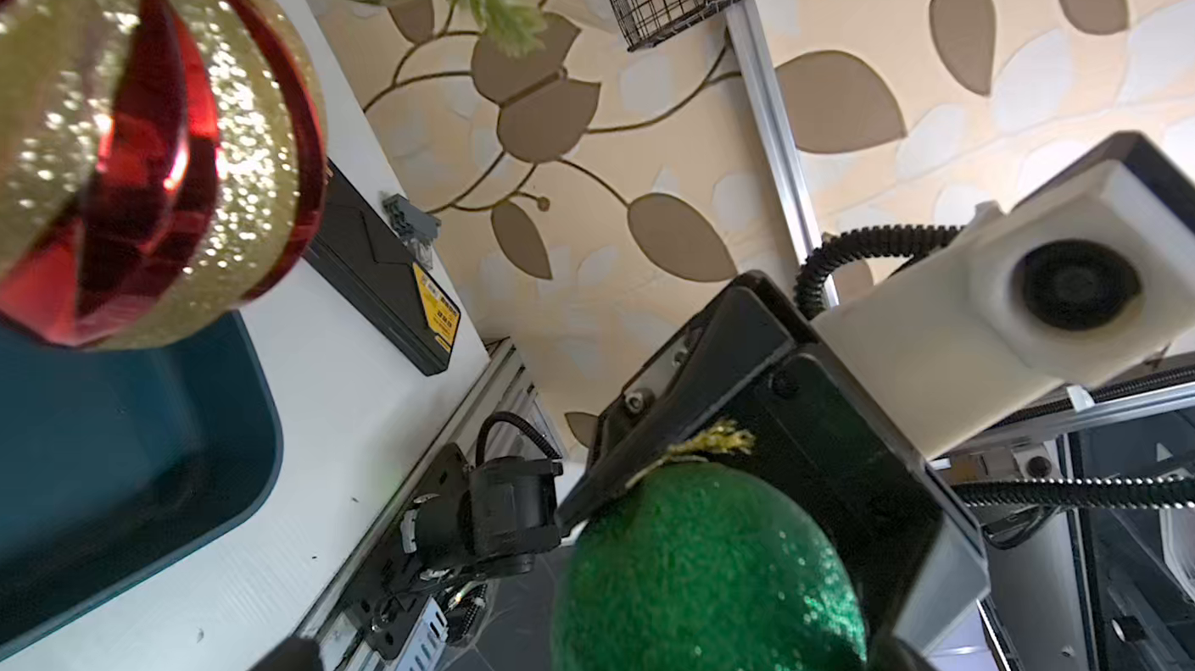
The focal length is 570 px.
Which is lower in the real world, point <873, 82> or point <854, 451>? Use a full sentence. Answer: Of point <873, 82> and point <854, 451>, point <854, 451> is lower.
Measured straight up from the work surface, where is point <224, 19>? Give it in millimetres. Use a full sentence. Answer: Relative to the work surface, the height of point <224, 19> is 315 mm.
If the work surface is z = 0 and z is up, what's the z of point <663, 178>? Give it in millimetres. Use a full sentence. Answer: Relative to the work surface, the height of point <663, 178> is 272 mm.
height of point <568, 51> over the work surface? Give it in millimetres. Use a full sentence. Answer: Measured up from the work surface, point <568, 51> is at 223 mm.
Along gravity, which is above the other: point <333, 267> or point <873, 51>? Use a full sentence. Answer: Of point <333, 267> and point <873, 51>, point <873, 51> is higher.
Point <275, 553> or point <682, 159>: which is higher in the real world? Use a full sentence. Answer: Of point <275, 553> and point <682, 159>, point <682, 159> is higher.
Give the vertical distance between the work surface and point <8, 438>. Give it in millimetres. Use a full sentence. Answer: Measured up from the work surface, point <8, 438> is at 0 mm.
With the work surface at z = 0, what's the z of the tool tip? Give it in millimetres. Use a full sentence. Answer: To bring its tips level with the work surface, the hand must descend 334 mm.
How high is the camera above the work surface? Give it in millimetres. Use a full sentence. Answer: The camera is 383 mm above the work surface.
